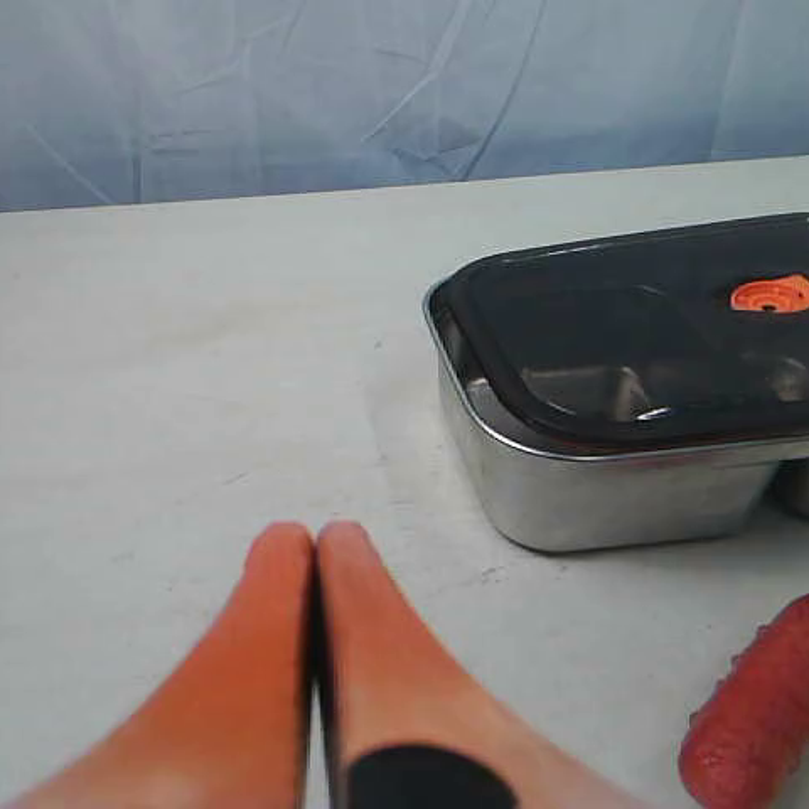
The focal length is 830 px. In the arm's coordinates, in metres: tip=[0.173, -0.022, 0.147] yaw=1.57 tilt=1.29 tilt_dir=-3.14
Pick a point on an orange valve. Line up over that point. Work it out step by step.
Orange valve: pixel (791, 294)
Where the gripper would land: below the image
Error right in the image: about 0.197 m
Error up in the image: about 0.218 m
Image right, in the arm's axes = (cos(yaw), sin(yaw)) = (cos(1.57), sin(1.57)) = (0.001, 1.000)
Image up, in the arm's axes = (-sin(yaw), cos(yaw)) = (-1.000, 0.001)
Move = error right * image right + error up * image up = 0.197 * (0.001, 1.000) + 0.218 * (-1.000, 0.001) = (-0.218, 0.197) m
Goal = tip + move = (0.173, -0.022) + (-0.218, 0.197) = (-0.045, 0.175) m
Distance to move = sqrt((-0.218)^2 + 0.197^2) = 0.294 m
Already lined up (within 0.02 m)? 0.294 >= 0.02, so no
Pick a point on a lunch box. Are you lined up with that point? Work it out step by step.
Lunch box: pixel (637, 380)
Where the gripper would land: below the image
Error right in the image: about 0.123 m
Error up in the image: about 0.173 m
Image right, in the arm's axes = (cos(yaw), sin(yaw)) = (cos(1.57), sin(1.57)) = (0.001, 1.000)
Image up, in the arm's axes = (-sin(yaw), cos(yaw)) = (-1.000, 0.001)
Move = error right * image right + error up * image up = 0.123 * (0.001, 1.000) + 0.173 * (-1.000, 0.001) = (-0.173, 0.123) m
Goal = tip + move = (0.173, -0.022) + (-0.173, 0.123) = (0.000, 0.101) m
Distance to move = sqrt((-0.173)^2 + 0.123^2) = 0.212 m
Lined up (within 0.02 m)? 0.212 >= 0.02, so no
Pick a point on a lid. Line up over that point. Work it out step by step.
Lid: pixel (664, 337)
Where the gripper would land: below the image
Error right in the image: about 0.141 m
Error up in the image: about 0.198 m
Image right, in the arm's axes = (cos(yaw), sin(yaw)) = (cos(1.57), sin(1.57)) = (0.001, 1.000)
Image up, in the arm's axes = (-sin(yaw), cos(yaw)) = (-1.000, 0.001)
Move = error right * image right + error up * image up = 0.141 * (0.001, 1.000) + 0.198 * (-1.000, 0.001) = (-0.198, 0.141) m
Goal = tip + move = (0.173, -0.022) + (-0.198, 0.141) = (-0.025, 0.119) m
Distance to move = sqrt((-0.198)^2 + 0.141^2) = 0.243 m
Already lined up (within 0.02 m)? 0.243 >= 0.02, so no
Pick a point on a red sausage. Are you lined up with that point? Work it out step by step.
Red sausage: pixel (750, 732)
Where the gripper would land: below the image
Error right in the image: about 0.129 m
Error up in the image: about 0.057 m
Image right, in the arm's axes = (cos(yaw), sin(yaw)) = (cos(1.57), sin(1.57)) = (0.001, 1.000)
Image up, in the arm's axes = (-sin(yaw), cos(yaw)) = (-1.000, 0.001)
Move = error right * image right + error up * image up = 0.129 * (0.001, 1.000) + 0.057 * (-1.000, 0.001) = (-0.057, 0.129) m
Goal = tip + move = (0.173, -0.022) + (-0.057, 0.129) = (0.116, 0.107) m
Distance to move = sqrt((-0.057)^2 + 0.129^2) = 0.141 m
Lined up (within 0.02 m)? 0.141 >= 0.02, so no
